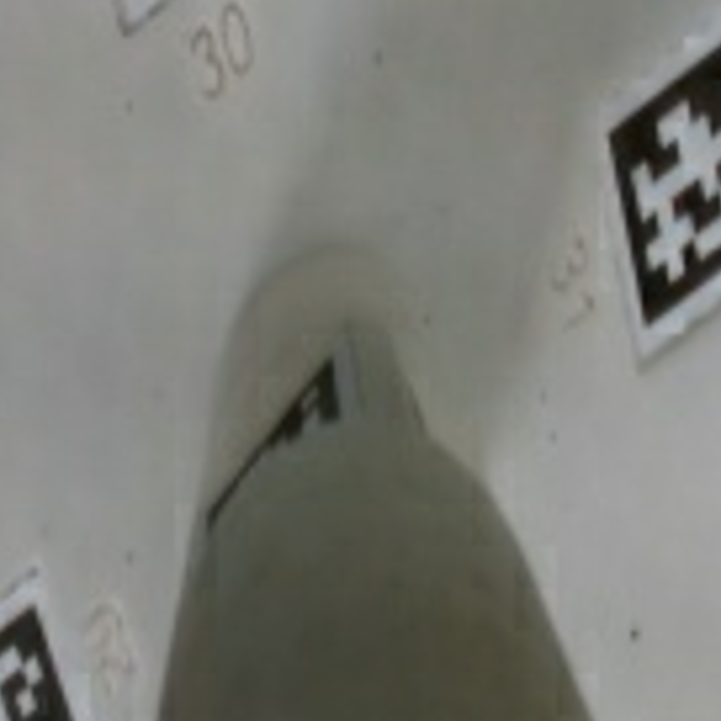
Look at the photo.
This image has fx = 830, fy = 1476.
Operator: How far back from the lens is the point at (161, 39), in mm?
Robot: 129 millimeters
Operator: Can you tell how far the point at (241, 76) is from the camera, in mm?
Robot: 131 millimeters
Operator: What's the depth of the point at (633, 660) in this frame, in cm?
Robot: 15 centimeters
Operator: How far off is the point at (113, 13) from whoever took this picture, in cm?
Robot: 13 centimeters
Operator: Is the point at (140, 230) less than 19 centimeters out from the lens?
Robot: Yes
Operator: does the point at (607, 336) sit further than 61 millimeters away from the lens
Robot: Yes
